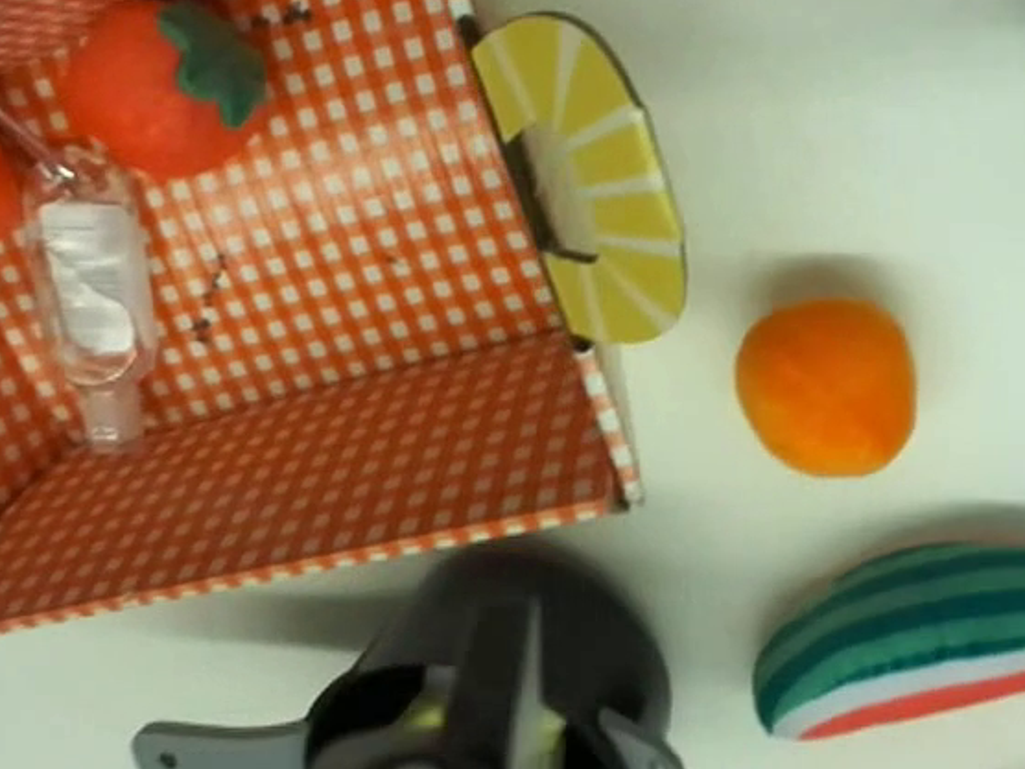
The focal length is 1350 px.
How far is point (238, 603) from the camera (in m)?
0.533
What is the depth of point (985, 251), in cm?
41.1
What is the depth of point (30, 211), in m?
0.429
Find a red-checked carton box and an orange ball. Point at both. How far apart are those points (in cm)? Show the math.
Red-checked carton box: at (349, 484), depth ~ 40.1 cm
Orange ball: at (826, 386), depth ~ 39.1 cm
Offset in the image plane ~ 14.3 cm
Depth offset = 40.1 - 39.1 = 1.0 cm
Distance = sqrt(offset in the image plane**2 + depth offset**2) = sqrt(14.3**2 + 1.0**2) = 14.3 cm
